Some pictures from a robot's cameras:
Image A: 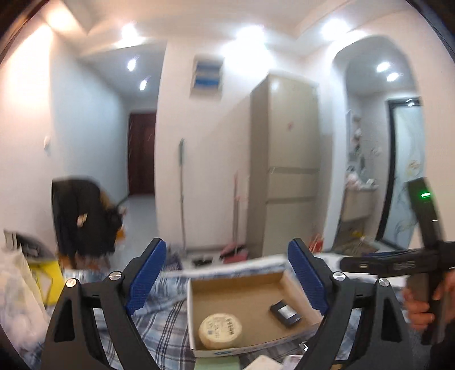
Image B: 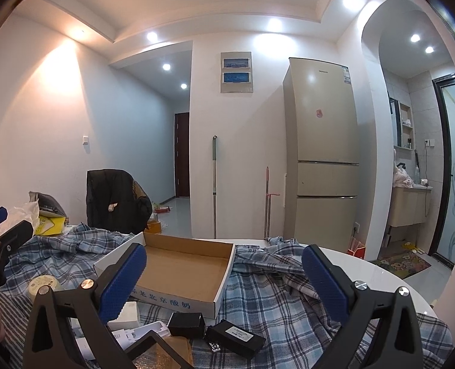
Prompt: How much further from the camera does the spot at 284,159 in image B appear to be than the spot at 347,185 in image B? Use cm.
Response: 51

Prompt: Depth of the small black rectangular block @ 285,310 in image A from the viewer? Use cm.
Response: 28

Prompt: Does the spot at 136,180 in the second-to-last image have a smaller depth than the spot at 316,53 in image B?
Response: No

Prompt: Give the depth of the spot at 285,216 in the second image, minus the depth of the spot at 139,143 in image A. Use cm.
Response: -215

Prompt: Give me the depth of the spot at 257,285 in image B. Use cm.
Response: 30

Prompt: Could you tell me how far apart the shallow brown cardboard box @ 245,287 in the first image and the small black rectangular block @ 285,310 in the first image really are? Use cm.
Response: 12

